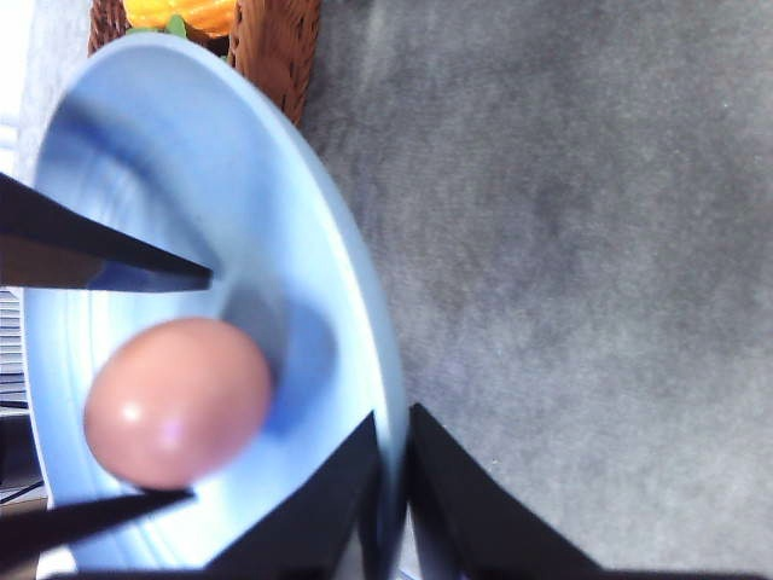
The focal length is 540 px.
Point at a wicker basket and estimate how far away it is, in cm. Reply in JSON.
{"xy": [272, 41], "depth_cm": 27.2}
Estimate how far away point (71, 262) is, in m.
0.15
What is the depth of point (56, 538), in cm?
14.6
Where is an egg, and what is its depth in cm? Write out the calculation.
Location: (178, 399)
Opposite edges: (133, 337), (219, 467)
Size in the image = √((219 − 133)² + (467 − 337)²) = 156 px
Actual size ≈ 4.4 cm
Distance from the camera = focal length × actual size / size in the image = 540 × 4.4 / 156 = 15.2 cm
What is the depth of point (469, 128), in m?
0.24
